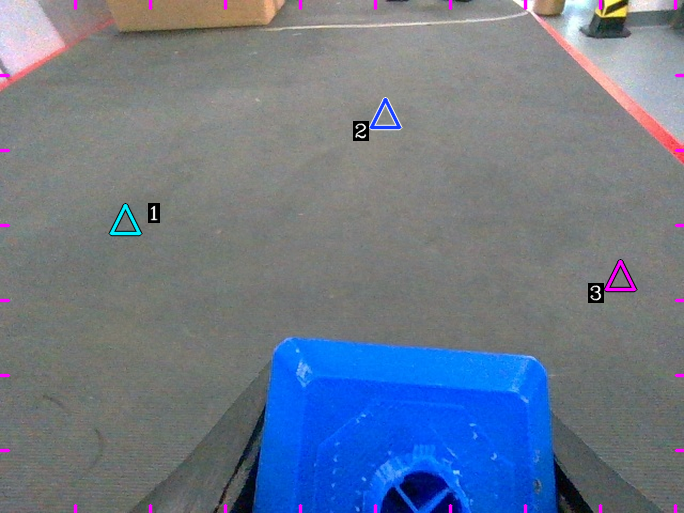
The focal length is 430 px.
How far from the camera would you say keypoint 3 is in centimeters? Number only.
43
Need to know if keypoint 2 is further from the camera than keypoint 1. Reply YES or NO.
YES.
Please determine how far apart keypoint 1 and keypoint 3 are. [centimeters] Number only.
58
